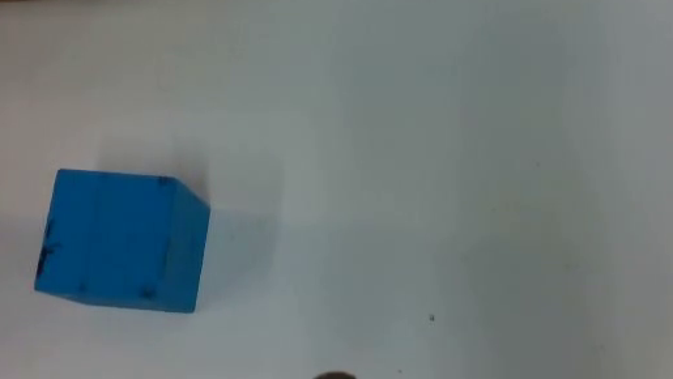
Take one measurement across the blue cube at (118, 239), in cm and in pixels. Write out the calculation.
Physical size ~ 6.6 cm
Opposite edges: (45, 230), (204, 250)
Size in the image = sqrt((204 - 45)**2 + (250 - 230)**2) = 160 px
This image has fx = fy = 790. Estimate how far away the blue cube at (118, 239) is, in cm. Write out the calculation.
Depth = focal length * physical size / size in the image = 790 * 6.6 / 160 = 32.6 cm
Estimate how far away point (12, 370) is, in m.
0.35
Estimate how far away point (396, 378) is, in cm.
34.1
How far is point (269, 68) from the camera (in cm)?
37.9
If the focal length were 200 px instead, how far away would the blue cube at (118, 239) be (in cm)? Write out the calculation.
Depth = focal length * physical size / size in the image = 200 * 6.6 / 160 = 8.2 cm
